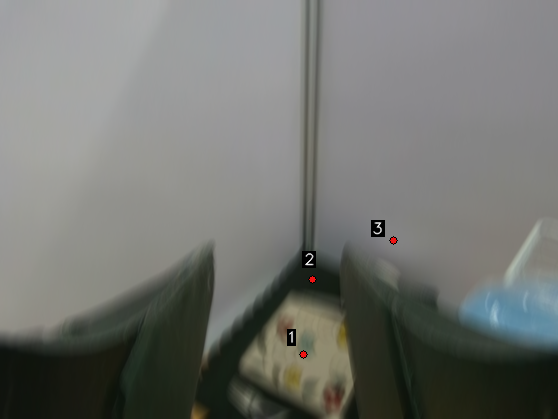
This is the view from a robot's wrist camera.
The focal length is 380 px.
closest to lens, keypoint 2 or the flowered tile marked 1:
the flowered tile marked 1
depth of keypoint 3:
0.844 m
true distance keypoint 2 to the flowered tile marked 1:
0.208 m
